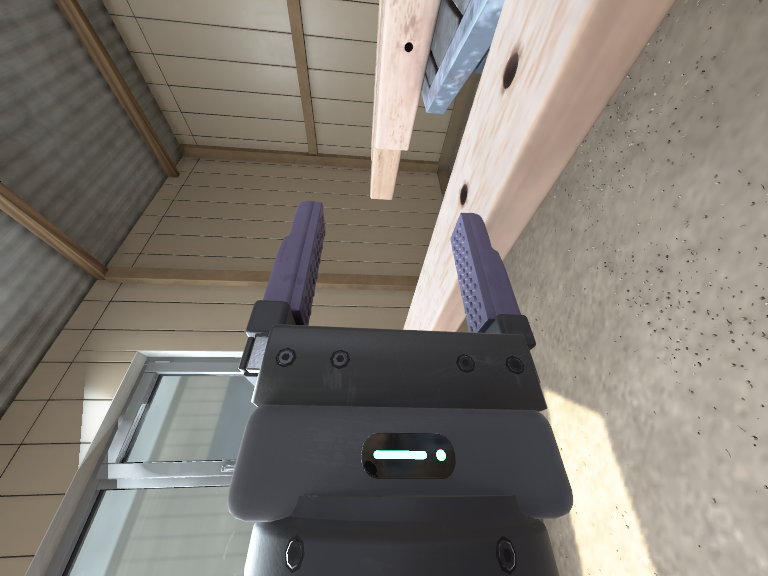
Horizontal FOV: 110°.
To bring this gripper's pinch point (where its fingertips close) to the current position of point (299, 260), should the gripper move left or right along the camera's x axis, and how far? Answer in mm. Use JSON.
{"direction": "left", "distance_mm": 33}

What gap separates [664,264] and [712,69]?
0.489 m

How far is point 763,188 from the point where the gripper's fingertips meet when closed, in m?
0.950

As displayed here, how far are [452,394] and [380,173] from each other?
796 millimetres

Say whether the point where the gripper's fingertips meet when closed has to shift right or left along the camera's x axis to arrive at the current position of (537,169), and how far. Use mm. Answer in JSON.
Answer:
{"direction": "right", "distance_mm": 71}

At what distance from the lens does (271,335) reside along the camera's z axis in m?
0.068

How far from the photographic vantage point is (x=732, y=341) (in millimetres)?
625

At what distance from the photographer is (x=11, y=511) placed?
3.704 ft

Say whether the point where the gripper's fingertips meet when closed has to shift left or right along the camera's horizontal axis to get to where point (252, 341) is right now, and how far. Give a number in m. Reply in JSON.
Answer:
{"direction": "left", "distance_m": 0.040}

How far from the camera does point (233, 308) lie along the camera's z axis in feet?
5.671

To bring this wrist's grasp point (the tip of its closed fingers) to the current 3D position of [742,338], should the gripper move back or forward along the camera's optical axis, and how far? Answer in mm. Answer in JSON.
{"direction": "forward", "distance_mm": 485}

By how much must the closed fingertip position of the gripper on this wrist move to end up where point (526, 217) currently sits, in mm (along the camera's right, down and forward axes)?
(78, -9, 28)

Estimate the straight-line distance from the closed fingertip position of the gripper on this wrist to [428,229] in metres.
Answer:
2.239

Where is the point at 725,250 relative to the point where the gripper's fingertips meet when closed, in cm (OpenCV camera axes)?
(80.6, -5.8, 51.7)

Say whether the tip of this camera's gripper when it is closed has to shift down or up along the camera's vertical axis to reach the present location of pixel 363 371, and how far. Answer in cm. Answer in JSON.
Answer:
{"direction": "down", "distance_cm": 5.1}

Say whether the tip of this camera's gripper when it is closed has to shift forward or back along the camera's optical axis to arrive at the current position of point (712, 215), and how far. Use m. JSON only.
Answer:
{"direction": "forward", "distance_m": 0.543}

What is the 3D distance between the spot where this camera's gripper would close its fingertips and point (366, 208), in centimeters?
234.0

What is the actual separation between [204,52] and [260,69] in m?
0.378

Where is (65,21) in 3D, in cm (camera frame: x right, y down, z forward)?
(-181.1, -151.5, 154.4)

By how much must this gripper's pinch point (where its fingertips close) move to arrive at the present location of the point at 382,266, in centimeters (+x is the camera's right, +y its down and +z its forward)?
(-1.4, -12.9, 189.6)
